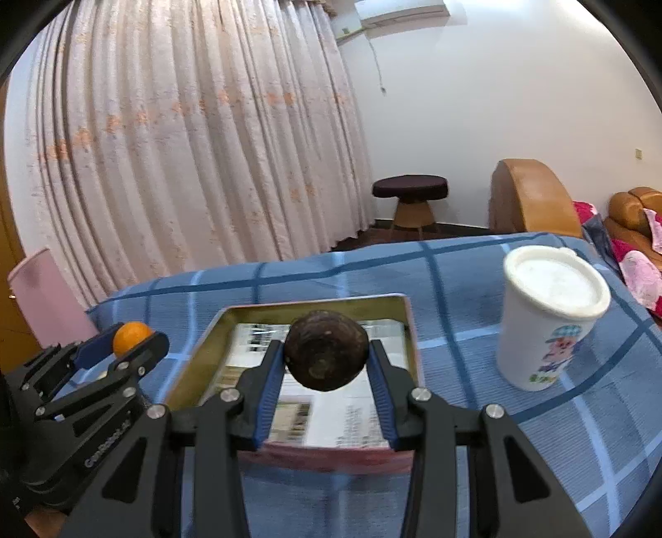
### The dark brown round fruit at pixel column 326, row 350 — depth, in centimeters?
The dark brown round fruit at pixel column 326, row 350 sits about 10.9 centimeters away.

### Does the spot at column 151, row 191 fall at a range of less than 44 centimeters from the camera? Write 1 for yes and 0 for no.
0

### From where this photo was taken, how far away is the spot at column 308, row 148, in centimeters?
About 168.7 centimeters.

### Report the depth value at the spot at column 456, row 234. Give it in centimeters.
206.5 centimeters from the camera.

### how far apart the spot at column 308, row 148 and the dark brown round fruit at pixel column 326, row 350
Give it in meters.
Best guess: 1.885 meters.

